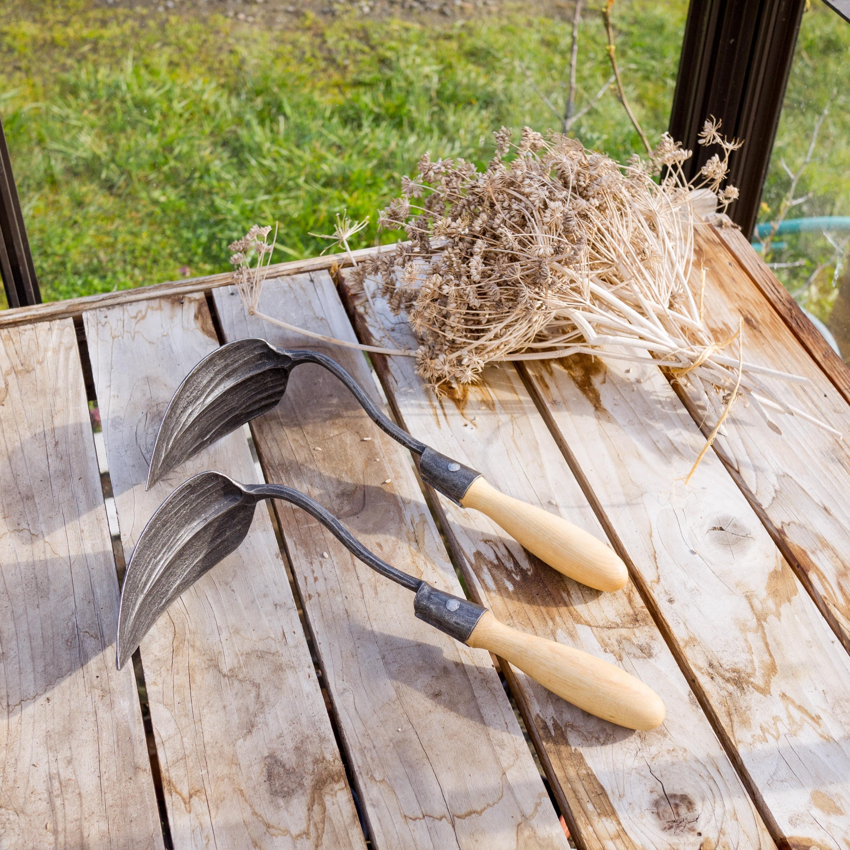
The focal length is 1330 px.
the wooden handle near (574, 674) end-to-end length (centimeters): 10.0
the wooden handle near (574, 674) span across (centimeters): 2.4
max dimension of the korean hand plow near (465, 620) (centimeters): 27.0
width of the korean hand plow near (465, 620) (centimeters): 6.6
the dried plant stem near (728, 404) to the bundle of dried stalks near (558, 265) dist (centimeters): 13.0
